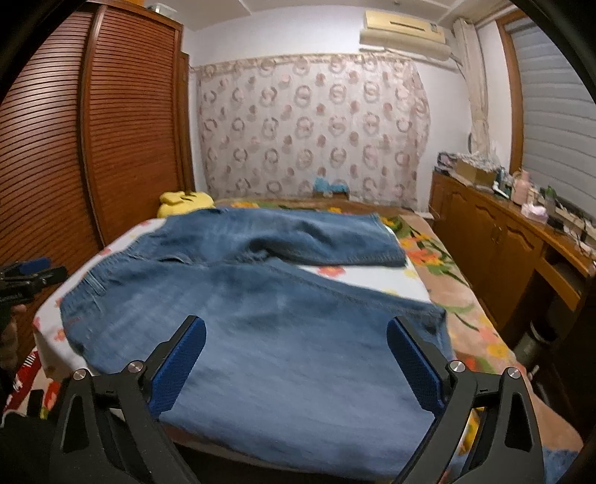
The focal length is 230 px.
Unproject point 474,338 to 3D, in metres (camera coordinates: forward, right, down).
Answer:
(0.434, 0.460, 0.207)

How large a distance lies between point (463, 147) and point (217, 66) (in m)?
2.665

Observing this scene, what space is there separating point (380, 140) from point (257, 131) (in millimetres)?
1195

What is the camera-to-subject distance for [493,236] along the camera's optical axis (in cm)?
101.5

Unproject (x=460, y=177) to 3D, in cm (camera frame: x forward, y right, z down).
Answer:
(142.6, 132.6, -64.1)

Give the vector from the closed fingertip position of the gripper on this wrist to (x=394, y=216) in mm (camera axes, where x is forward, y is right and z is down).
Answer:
(1215, 624, -298)

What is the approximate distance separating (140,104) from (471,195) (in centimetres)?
220.2

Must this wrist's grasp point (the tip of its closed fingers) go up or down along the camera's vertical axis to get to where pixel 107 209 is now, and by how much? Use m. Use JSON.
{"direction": "up", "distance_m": 0.267}

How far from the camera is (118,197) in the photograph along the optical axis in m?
0.890

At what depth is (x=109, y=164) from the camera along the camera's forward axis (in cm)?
78.2

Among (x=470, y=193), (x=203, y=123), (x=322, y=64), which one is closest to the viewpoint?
(x=470, y=193)

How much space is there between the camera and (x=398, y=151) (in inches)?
72.82

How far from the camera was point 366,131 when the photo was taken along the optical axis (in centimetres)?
186.0

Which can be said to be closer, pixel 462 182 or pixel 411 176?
pixel 462 182

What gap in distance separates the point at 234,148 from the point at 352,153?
3.884 feet

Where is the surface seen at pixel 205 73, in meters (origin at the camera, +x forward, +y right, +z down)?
(1.773, -0.963, -1.990)

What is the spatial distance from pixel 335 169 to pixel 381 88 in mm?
967

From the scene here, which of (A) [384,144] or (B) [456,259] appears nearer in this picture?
(B) [456,259]

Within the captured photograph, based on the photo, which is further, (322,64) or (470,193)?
(322,64)

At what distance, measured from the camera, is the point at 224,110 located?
6.463 ft

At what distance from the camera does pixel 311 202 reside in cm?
151.3

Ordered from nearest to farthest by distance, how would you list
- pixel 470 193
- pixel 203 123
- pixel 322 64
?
1. pixel 470 193
2. pixel 322 64
3. pixel 203 123

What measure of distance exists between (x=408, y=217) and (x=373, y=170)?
887 millimetres

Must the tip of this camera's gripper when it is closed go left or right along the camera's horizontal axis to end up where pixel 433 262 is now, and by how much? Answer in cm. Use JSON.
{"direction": "right", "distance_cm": 57.0}

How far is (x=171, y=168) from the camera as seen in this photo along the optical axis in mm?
1275

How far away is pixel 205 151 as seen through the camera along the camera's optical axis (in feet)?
7.302

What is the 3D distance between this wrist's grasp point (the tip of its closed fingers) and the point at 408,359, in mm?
66
